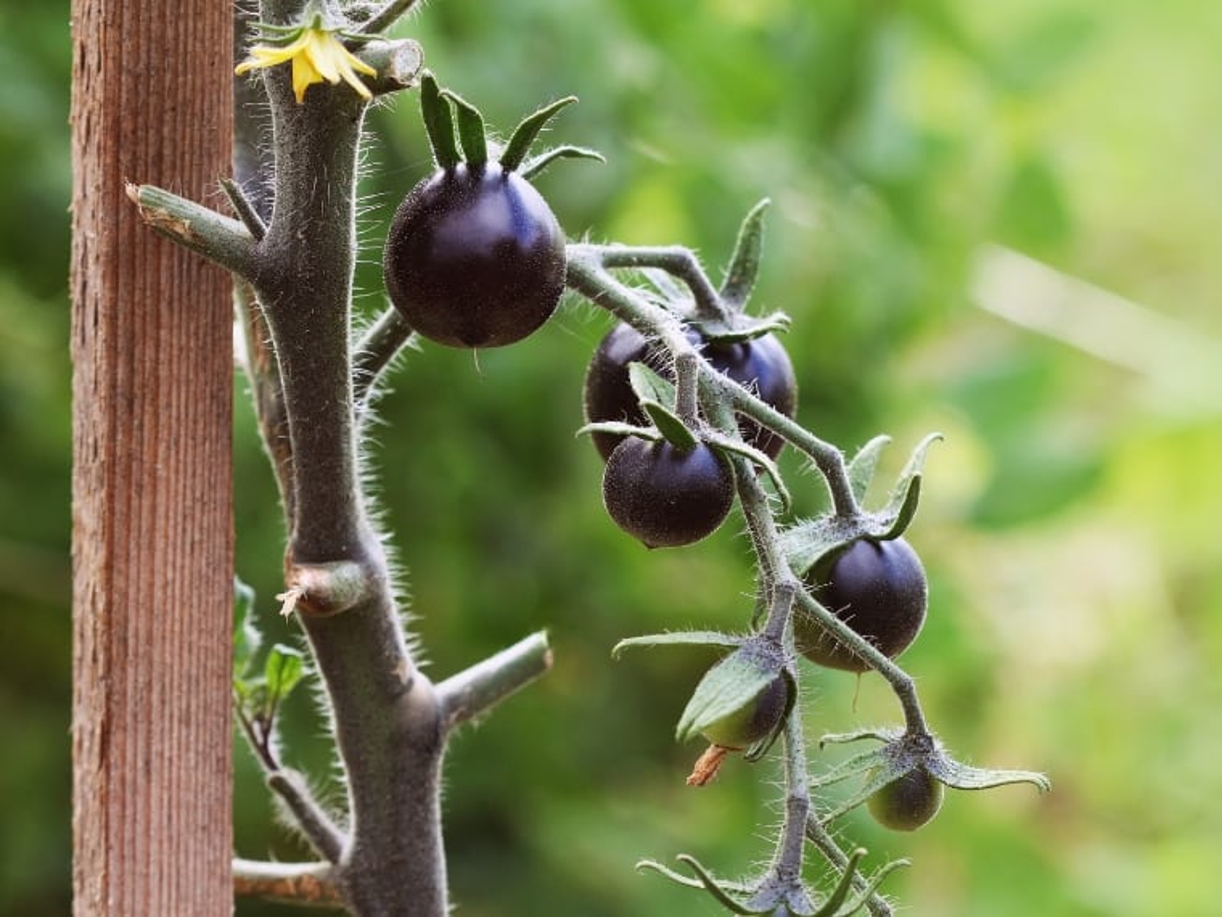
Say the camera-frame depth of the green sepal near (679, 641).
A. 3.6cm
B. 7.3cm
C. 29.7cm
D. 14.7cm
C. 29.7cm
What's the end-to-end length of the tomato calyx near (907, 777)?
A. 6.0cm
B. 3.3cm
B. 3.3cm
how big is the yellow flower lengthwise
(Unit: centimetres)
1.6cm
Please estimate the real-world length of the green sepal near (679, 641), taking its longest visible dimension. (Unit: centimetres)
1.8cm
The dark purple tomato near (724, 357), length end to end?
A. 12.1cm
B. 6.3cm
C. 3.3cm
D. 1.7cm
C. 3.3cm
